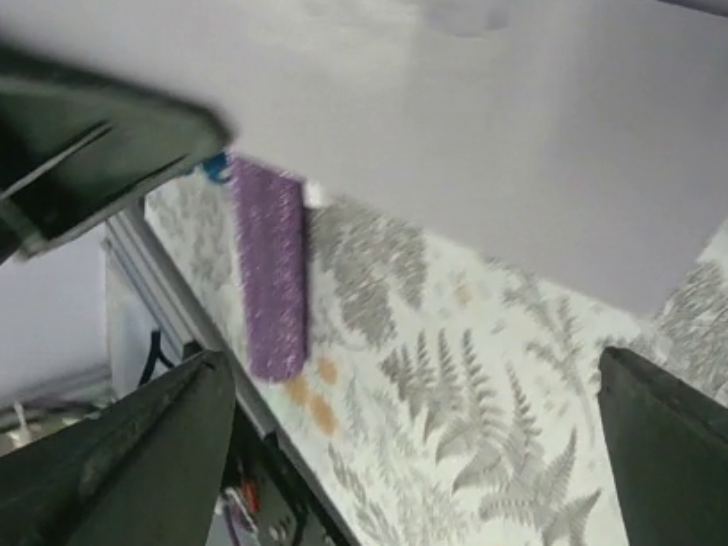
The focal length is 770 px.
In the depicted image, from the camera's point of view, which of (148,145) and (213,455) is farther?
(148,145)

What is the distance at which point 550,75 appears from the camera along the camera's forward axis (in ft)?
0.618

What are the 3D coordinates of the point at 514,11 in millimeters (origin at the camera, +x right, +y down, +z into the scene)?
(36, -62, 181)

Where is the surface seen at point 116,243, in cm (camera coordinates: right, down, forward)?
(-25.6, -3.1, 82.4)

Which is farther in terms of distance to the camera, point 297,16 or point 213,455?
point 297,16

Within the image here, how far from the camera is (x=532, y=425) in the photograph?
35.1 cm

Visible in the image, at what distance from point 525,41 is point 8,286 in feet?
2.493

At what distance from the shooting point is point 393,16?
0.193 meters

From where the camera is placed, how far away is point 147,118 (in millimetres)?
234

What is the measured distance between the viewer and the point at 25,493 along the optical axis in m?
0.080

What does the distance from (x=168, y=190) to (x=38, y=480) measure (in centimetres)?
60.2

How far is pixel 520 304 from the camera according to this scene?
0.338m

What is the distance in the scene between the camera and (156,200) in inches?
27.21

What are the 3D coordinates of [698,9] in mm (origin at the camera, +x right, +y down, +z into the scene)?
(76, -60, 169)

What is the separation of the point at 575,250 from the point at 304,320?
0.303m

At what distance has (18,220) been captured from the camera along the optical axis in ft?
0.849

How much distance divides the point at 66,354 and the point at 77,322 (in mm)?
47

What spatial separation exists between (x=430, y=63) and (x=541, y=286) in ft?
0.499

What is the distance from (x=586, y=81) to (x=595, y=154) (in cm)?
2.1

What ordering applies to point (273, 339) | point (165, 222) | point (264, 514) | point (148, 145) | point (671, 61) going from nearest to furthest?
point (671, 61), point (148, 145), point (273, 339), point (264, 514), point (165, 222)

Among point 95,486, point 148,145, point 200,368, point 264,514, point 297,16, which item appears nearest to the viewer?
point 95,486

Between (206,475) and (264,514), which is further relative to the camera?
(264,514)

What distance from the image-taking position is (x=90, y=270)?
87.4cm
